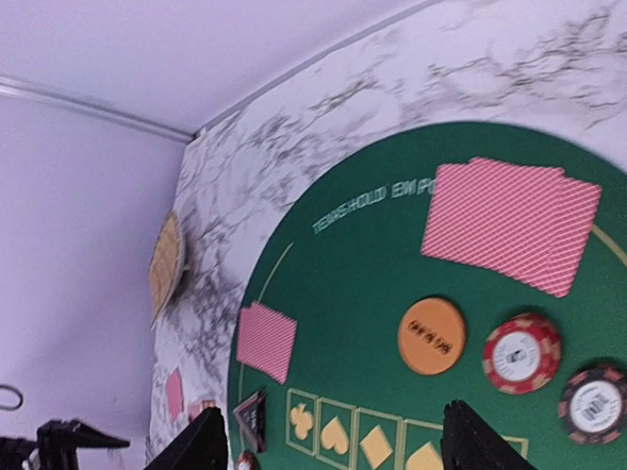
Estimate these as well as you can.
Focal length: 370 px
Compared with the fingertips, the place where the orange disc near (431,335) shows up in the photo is higher.
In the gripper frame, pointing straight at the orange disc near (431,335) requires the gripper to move down.
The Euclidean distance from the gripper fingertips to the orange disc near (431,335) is 143 mm.
